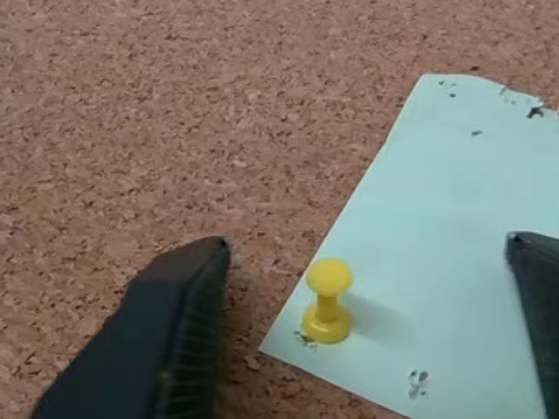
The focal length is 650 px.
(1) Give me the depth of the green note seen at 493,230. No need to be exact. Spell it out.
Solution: Eleven centimetres
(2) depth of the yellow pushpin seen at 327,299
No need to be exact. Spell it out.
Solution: Ten centimetres
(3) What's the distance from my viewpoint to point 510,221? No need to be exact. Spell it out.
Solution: Twelve centimetres
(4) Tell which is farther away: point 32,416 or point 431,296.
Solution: Point 431,296
